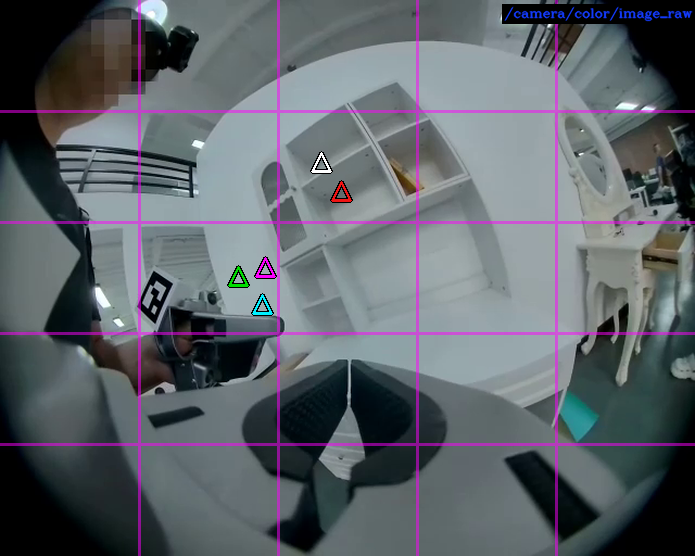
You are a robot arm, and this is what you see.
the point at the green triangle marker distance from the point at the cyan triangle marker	0.42 meters
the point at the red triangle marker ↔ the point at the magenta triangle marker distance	0.83 meters
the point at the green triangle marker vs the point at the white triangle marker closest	the point at the white triangle marker
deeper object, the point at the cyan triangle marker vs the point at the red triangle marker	the point at the cyan triangle marker
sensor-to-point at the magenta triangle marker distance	1.24 meters
